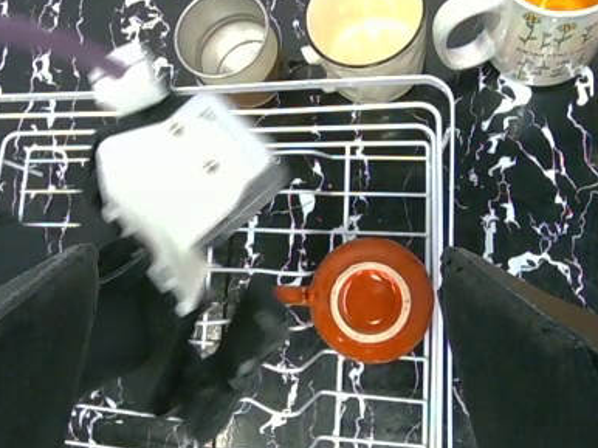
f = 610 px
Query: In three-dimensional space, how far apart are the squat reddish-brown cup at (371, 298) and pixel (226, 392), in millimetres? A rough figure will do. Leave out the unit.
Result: 148
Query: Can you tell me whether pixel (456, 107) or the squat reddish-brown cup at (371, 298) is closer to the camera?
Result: squat reddish-brown cup at (371, 298)
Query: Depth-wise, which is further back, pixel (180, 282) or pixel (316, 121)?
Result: pixel (316, 121)
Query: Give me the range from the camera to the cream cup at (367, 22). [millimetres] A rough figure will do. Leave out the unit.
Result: 510
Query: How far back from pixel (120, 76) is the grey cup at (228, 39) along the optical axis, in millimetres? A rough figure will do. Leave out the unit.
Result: 303
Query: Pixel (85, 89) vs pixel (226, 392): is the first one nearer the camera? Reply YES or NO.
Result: NO
